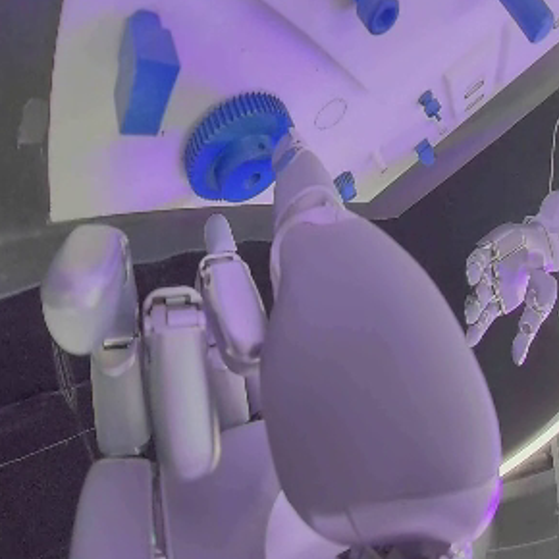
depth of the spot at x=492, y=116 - 308 millimetres.
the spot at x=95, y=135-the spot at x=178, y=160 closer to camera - The spot at x=95, y=135.
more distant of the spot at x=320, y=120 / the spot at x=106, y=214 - The spot at x=320, y=120.
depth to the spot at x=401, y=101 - 169 millimetres.
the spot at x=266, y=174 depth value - 130 millimetres.
